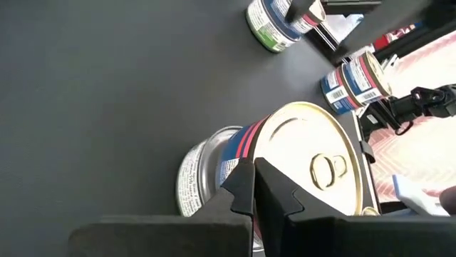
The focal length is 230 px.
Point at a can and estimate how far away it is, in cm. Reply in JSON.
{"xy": [278, 34], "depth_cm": 30.8}
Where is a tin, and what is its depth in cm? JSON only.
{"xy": [298, 138], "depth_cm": 13.6}
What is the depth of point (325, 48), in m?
0.500
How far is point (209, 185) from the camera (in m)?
0.137
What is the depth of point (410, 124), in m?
0.678
